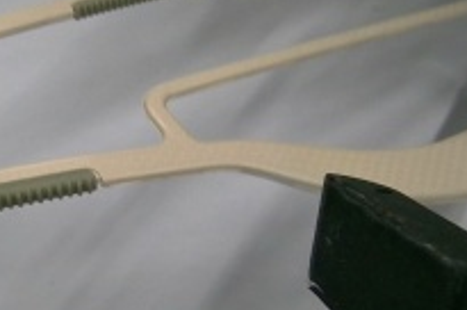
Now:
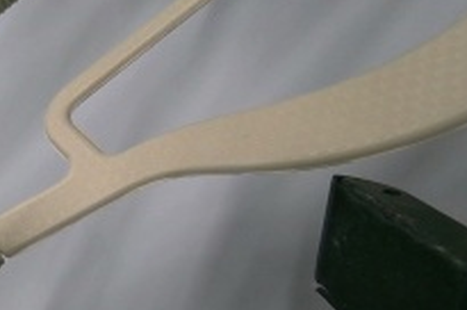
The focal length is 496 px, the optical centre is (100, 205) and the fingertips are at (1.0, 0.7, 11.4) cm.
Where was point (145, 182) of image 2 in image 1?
[224, 168]
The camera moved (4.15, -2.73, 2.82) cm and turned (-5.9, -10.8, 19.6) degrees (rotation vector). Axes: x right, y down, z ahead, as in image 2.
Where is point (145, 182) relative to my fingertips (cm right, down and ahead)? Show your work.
Match in image 1: (224, 168)
Lens distortion: small
With the camera's turn undone = (224, 168) rotated by (5.9, 10.8, -19.6) degrees = (300, 53)
Shift in x = 300 - 145 = 155 px
Pixels from centre = 300 - 100 = 200 px
Depth = (focal length × move right - pixels from centre × move ahead) / shift = (496 × 4.15 - 200 × 2.82) / 155 = (2058.4 - 564) / 155 = 1494.4 / 155 = 9.6 cm
Right of the camera = (x - centre x) × depth / focal length = (145 - 100) × 9.6 / 496 = 0.9 cm
Down from the camera = (y - centre y) × depth / focal length = (182 - 205) × 9.6 / 496 = -0.4 cm
From the fingertips = (right, down, depth) - fingertips = (0.9, -0.4, 9.6) - (1.0, 0.7, 11.4) = (-0.1, -1.1, -1.8) cm
Between the fingers? maybe
